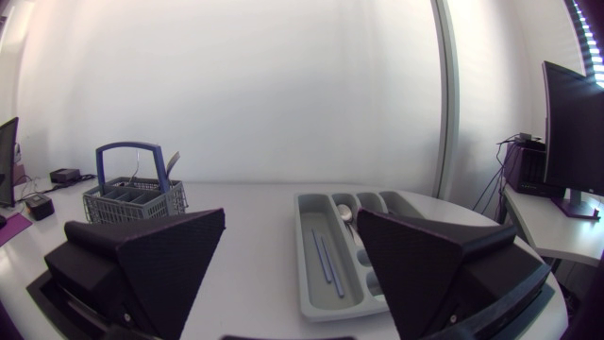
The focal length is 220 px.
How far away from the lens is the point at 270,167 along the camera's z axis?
0.808 metres

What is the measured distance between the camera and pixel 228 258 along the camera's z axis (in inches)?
13.98

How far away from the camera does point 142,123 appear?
2.456 ft

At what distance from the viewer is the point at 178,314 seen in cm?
5.4

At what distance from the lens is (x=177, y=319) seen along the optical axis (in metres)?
0.053

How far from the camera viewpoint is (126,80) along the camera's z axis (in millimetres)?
706

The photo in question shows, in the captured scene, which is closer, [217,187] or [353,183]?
[217,187]

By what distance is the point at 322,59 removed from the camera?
74.0cm

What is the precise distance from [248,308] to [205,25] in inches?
36.03

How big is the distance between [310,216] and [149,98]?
790 millimetres

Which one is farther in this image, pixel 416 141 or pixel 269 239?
pixel 416 141

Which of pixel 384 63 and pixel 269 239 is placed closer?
pixel 269 239

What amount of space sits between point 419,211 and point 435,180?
1.053ft

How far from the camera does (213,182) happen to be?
2.662 ft

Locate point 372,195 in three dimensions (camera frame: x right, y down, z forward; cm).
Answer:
(20.7, 9.4, 53.1)

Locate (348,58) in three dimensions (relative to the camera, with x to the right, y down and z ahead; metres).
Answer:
(0.213, -0.388, 0.742)

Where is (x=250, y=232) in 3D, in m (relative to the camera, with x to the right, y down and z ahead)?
(-0.095, 0.163, 0.451)

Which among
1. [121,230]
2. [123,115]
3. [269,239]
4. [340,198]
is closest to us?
[121,230]

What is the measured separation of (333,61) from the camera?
0.743m

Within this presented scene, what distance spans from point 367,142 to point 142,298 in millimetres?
842

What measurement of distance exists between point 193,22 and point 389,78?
0.834 meters

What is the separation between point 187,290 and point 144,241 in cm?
3.1

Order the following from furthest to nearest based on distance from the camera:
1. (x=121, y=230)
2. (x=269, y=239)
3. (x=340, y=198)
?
(x=340, y=198) → (x=269, y=239) → (x=121, y=230)
